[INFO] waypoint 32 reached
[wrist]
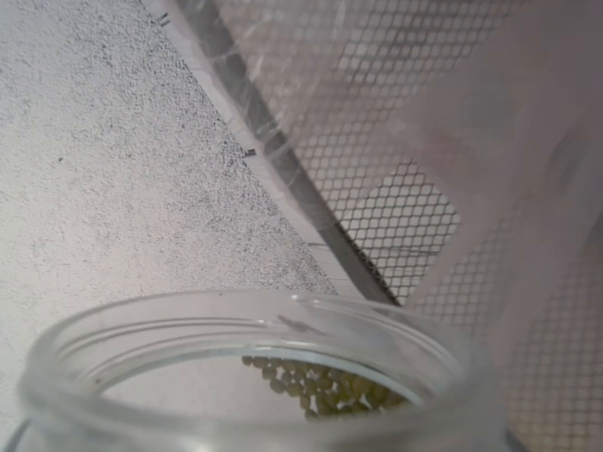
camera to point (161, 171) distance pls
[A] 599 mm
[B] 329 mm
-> [B]
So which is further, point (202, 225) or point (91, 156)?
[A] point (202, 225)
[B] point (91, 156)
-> [A]
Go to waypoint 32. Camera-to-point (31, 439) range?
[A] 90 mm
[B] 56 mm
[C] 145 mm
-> [B]
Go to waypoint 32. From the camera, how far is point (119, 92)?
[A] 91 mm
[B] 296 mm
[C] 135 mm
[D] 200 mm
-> [B]
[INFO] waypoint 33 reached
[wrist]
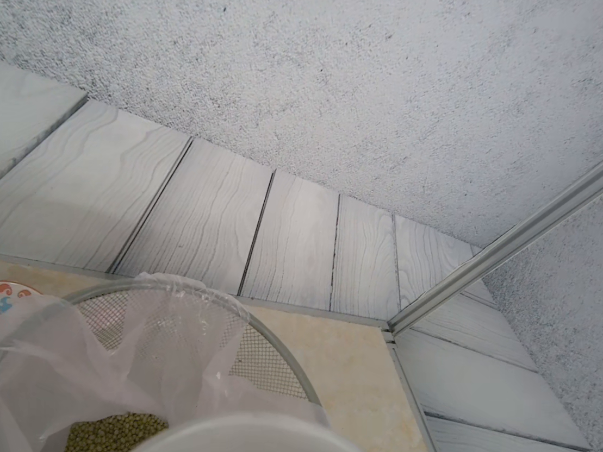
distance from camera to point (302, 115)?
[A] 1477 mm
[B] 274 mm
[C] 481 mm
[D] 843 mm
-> [C]
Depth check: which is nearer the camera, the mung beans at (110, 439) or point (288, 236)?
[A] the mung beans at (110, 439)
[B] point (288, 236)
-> [A]
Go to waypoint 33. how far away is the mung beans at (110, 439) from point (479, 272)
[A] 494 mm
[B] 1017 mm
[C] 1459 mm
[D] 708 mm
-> [D]
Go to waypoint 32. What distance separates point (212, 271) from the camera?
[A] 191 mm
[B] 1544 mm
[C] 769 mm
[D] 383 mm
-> [D]
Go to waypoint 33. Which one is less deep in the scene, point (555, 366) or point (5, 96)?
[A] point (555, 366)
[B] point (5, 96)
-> [B]
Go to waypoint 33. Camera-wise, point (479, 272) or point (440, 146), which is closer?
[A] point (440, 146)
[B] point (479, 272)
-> [A]
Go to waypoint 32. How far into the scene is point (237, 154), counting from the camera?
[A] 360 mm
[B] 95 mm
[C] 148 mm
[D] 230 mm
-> [A]
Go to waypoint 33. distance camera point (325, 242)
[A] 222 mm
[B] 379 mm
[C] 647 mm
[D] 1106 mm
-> [C]
